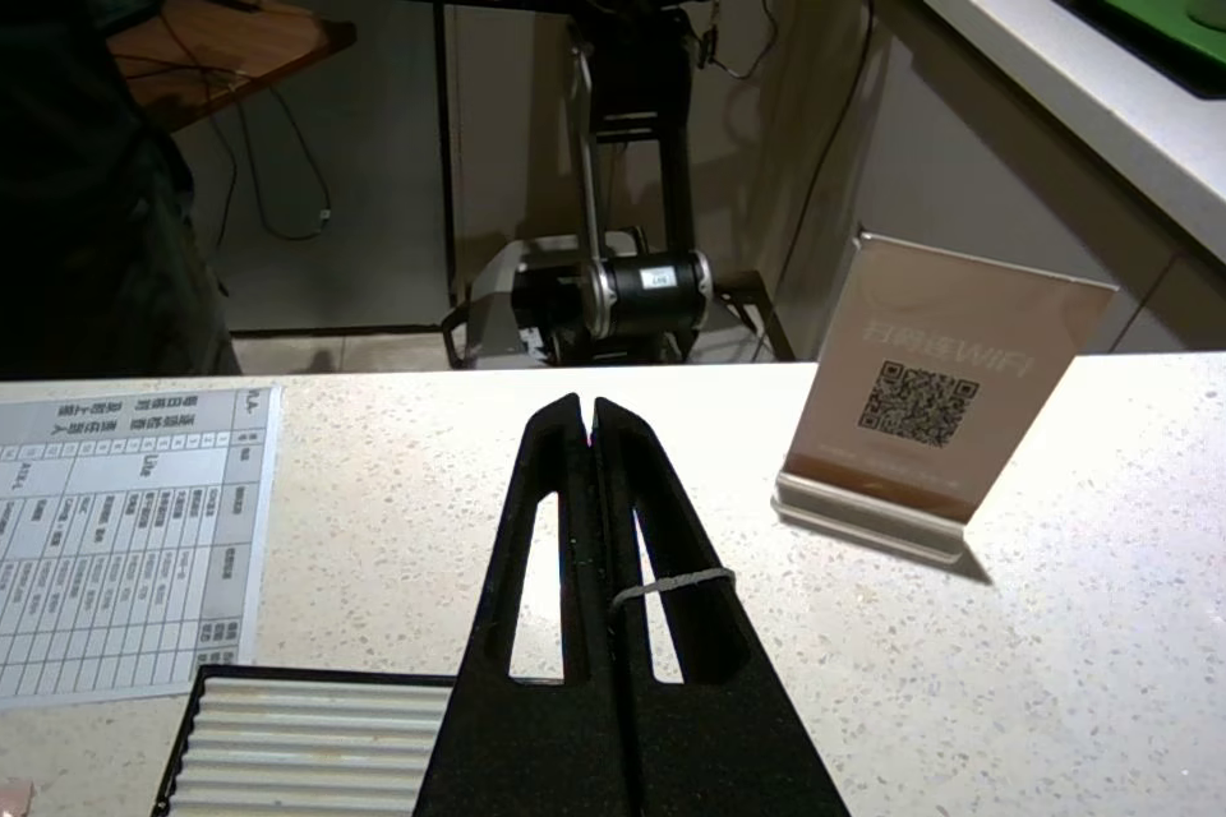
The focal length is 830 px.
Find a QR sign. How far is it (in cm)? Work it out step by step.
Position in the image: (920, 400)
Edge pixels: (871, 391), (964, 416)
Apparent span = √((964 - 871)² + (416 - 391)²) = 96 px
Real span ≈ 4.4 cm
Depth = focal length × real span / apparent span = 830 × 4.4 / 96 = 38.0 cm
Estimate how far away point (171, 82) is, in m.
0.946
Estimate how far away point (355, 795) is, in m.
0.199
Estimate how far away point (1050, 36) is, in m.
0.935
